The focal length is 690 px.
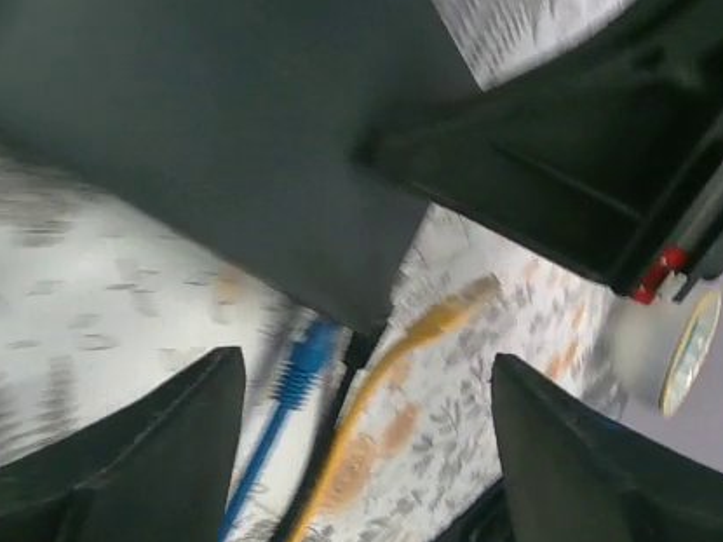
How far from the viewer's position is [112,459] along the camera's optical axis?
8.5cm

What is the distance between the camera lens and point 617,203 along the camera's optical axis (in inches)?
7.96

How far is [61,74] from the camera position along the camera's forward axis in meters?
0.127

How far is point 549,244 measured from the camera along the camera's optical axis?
0.689 feet

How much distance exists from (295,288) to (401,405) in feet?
0.513

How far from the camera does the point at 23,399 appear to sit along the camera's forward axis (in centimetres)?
16.9

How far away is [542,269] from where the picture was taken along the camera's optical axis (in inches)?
17.37

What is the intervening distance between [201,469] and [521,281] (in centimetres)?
33.0

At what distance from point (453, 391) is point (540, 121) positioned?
0.221 m

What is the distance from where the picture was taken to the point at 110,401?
0.192 metres

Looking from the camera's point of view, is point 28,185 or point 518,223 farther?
point 518,223

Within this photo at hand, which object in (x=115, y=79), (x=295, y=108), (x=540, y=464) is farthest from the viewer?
(x=295, y=108)

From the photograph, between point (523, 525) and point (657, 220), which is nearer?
point (523, 525)

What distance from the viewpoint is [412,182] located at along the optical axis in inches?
8.06

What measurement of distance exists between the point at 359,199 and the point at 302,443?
11.6 centimetres

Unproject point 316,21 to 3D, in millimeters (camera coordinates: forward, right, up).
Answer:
(173, -11, 63)

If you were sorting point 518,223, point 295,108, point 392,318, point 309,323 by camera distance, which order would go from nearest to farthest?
1. point 295,108
2. point 518,223
3. point 309,323
4. point 392,318

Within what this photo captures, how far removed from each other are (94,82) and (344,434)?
18.9 centimetres

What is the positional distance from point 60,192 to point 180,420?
8.4 cm

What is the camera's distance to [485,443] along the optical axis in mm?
462

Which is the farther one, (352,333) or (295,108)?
(352,333)

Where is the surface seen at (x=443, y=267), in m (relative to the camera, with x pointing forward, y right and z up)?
(0.327, 0.039, 0.002)

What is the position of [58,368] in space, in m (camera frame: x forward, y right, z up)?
(0.175, -0.077, -0.025)
